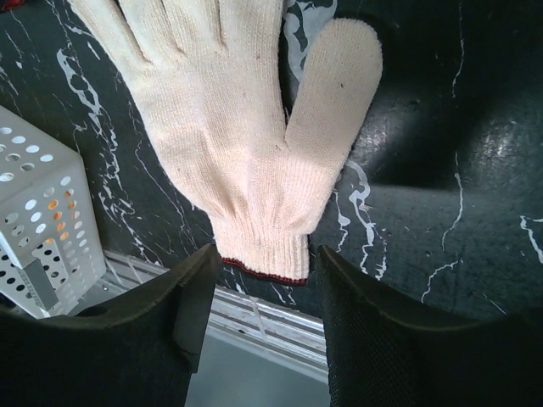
> For alignment with the shallow white perforated plastic basket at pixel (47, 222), would you move the gripper left or right?
Left.
> What's the approach-axis offset to the shallow white perforated plastic basket from the fingertips? Answer in cm.
~8.4cm.
